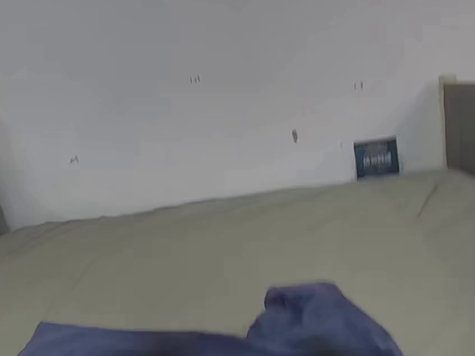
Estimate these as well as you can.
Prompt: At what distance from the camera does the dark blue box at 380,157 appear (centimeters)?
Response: About 117.3 cm

